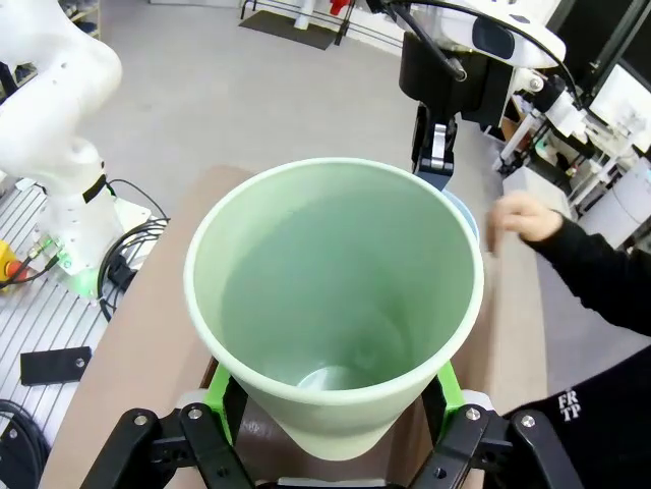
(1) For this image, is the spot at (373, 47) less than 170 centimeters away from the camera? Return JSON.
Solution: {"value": false}
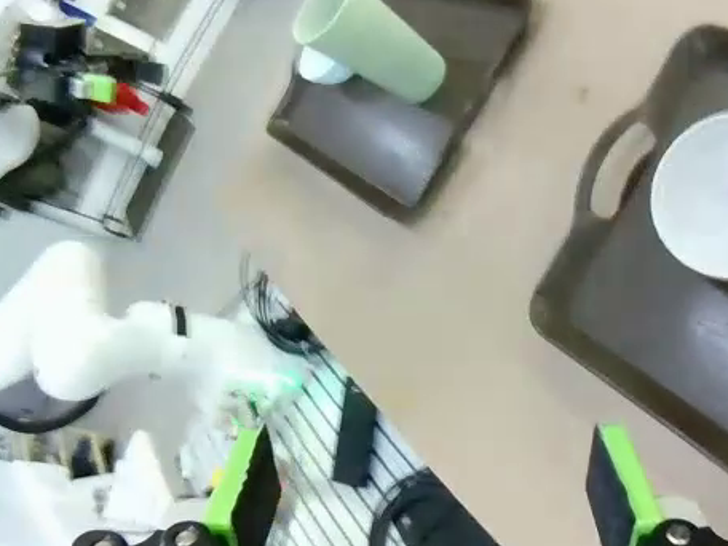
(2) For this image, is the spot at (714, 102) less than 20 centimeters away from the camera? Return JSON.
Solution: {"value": false}
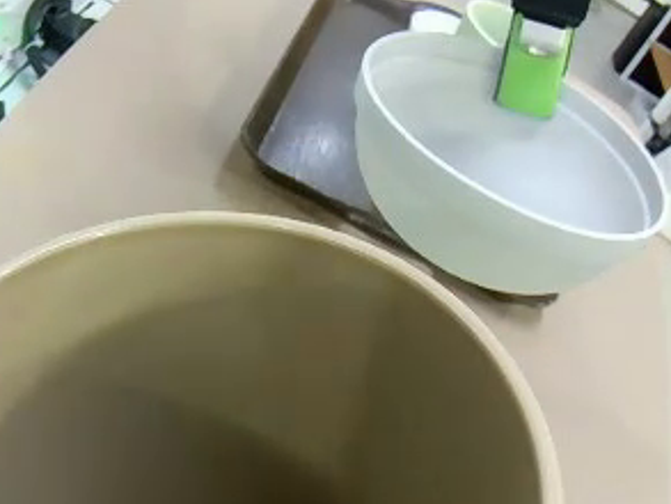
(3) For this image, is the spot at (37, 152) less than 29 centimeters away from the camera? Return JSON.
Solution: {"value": false}
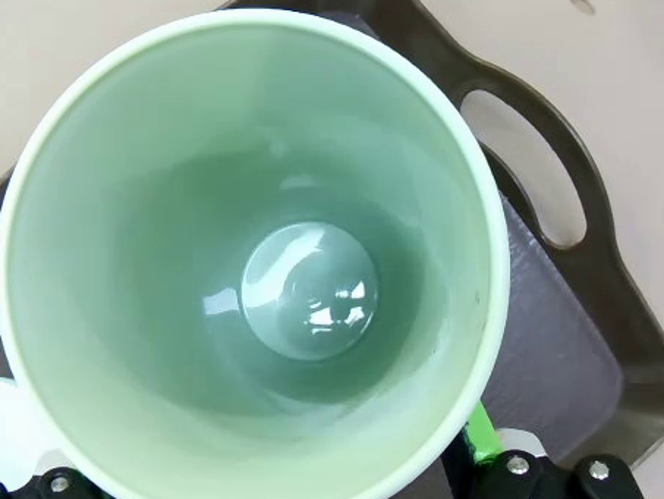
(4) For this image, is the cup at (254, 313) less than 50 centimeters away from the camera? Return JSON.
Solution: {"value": true}
